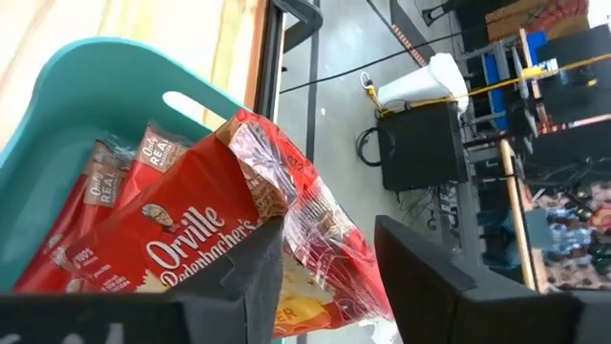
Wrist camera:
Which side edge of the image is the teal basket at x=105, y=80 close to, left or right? left
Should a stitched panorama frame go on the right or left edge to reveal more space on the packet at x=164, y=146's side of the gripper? left
